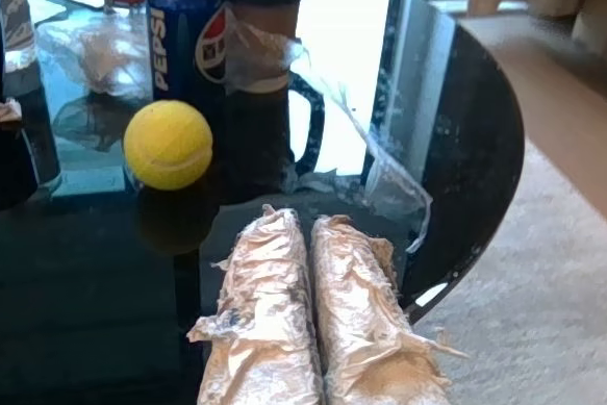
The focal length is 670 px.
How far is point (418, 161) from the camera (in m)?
0.55
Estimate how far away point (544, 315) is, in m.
1.04
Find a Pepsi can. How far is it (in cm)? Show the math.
Location: (186, 14)
Edges: (150, 42), (225, 37)
Size in pixels = √((225 − 150)² + (42 − 37)²) = 75 px
Real size ≈ 6.2 cm
Depth = focal length × real size / size in pixels = 670 × 6.2 / 75 = 55.4 cm
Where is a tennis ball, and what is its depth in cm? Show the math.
Location: (168, 133)
Edges: (168, 100), (168, 190)
Size in pixels = 190 − 100 = 90 px
Real size ≈ 6.5 cm
Depth = focal length × real size / size in pixels = 670 × 6.5 / 90 = 48.4 cm
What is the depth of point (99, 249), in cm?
46.6
